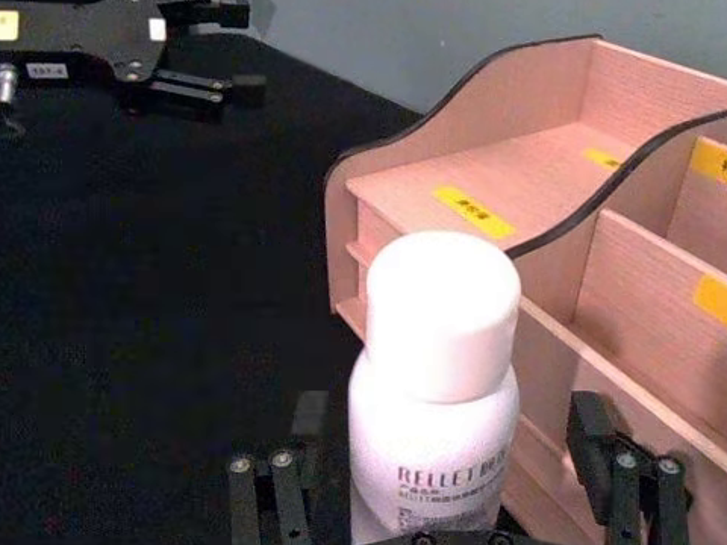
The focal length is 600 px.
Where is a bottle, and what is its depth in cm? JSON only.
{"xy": [433, 398], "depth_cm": 13.3}
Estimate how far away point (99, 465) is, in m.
0.25
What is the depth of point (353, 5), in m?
0.65
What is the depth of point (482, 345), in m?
0.13
